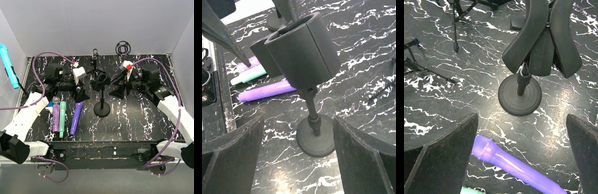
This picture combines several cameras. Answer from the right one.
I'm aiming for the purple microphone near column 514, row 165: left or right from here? left
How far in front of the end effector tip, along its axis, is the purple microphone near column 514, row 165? 0.9 inches
